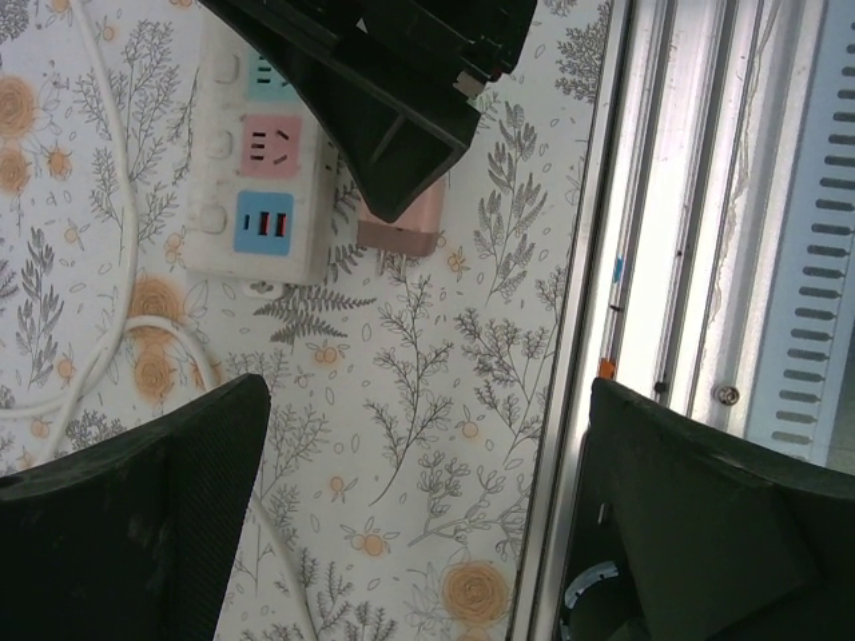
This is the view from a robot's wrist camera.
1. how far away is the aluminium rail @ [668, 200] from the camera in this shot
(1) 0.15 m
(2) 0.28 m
2
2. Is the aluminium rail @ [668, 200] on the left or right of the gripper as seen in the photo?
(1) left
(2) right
2
